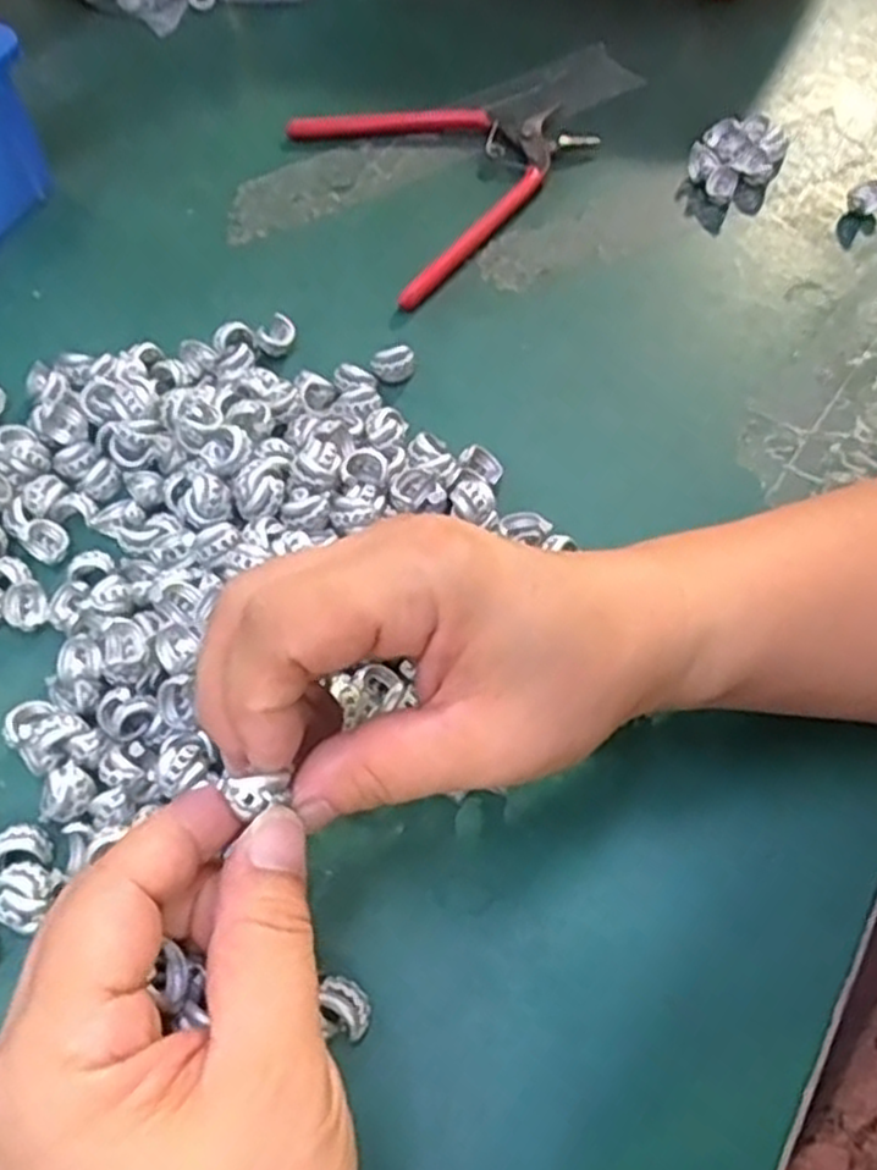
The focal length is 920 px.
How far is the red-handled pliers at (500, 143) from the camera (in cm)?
44.7
